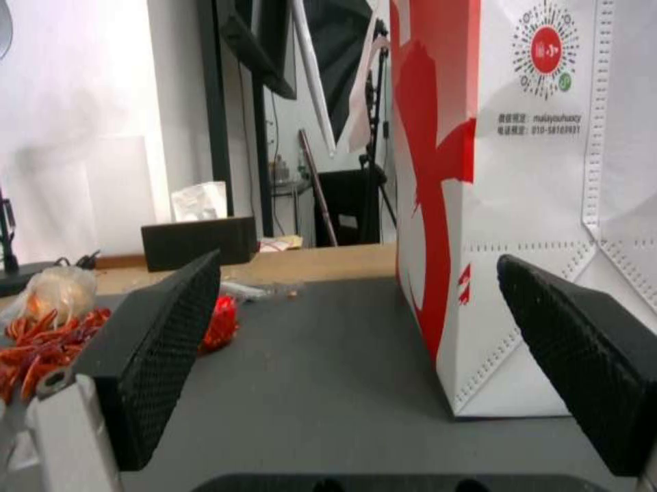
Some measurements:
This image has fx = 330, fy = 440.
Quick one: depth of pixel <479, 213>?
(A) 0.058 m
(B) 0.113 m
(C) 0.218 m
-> C
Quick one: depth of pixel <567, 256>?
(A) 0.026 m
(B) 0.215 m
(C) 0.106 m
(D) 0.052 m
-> B
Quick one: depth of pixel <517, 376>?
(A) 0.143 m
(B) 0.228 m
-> B
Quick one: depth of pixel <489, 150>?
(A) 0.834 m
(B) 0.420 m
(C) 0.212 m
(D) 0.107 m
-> C
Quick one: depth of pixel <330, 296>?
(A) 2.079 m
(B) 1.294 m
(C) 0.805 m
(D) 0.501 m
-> D
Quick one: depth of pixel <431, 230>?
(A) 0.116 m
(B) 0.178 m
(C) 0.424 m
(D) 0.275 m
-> D
